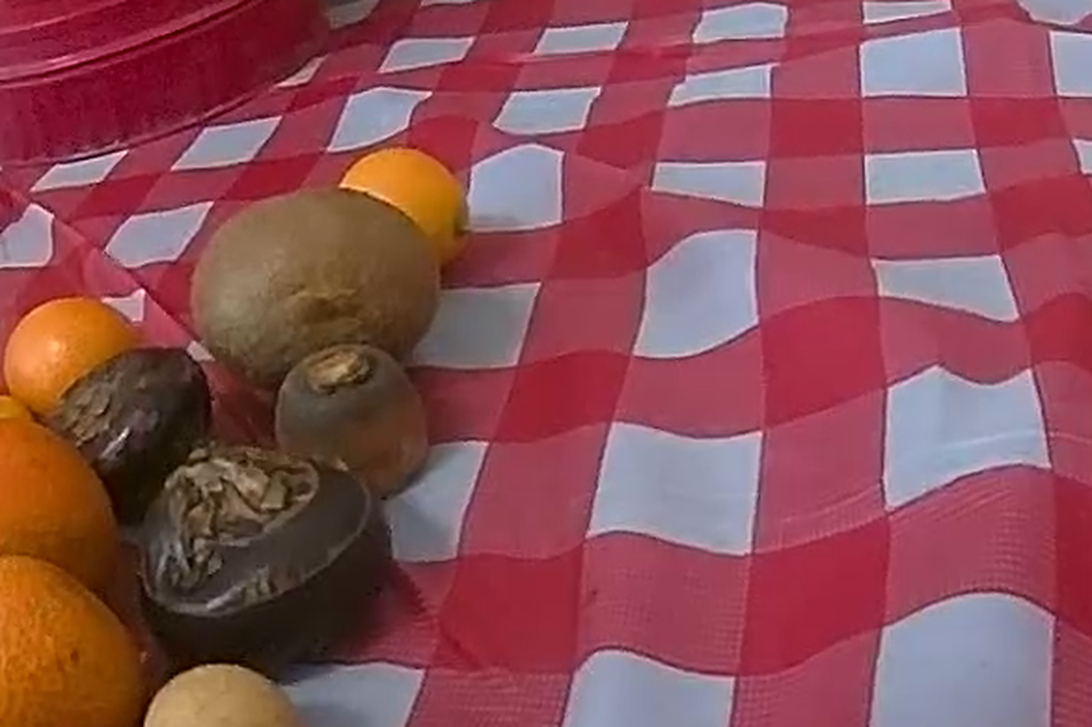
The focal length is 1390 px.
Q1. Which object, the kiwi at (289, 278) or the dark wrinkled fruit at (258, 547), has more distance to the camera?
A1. the kiwi

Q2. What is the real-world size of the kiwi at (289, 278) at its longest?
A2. 5.6 centimetres

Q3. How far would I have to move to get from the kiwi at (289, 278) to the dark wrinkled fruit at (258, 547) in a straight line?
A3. 7.4 centimetres

